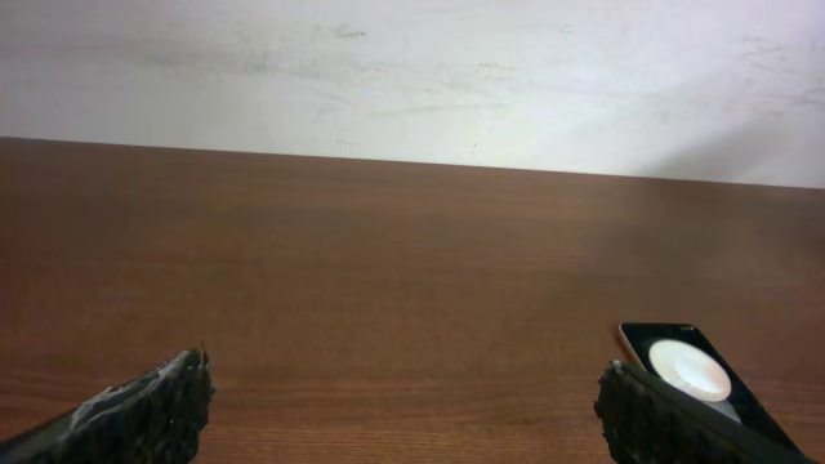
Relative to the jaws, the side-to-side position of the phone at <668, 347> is 8.1 inches to the right.
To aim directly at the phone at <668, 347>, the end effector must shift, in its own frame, down.
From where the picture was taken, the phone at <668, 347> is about 13.2 inches away.
